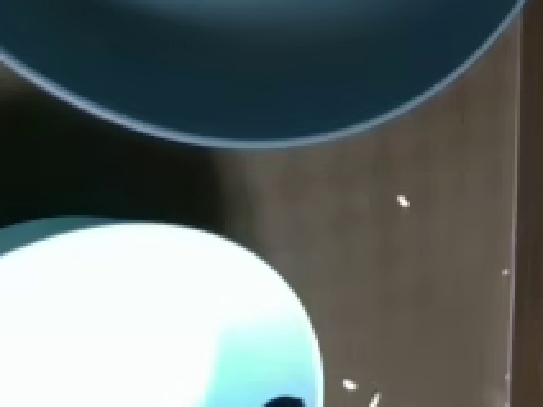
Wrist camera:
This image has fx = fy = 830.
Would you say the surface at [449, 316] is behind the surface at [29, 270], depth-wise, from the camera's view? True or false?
True
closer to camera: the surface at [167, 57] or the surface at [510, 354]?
The surface at [167, 57]
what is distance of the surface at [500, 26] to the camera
Approx. 0.226 m
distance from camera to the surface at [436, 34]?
Approx. 0.232 m
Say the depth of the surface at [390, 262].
Approx. 0.302 m
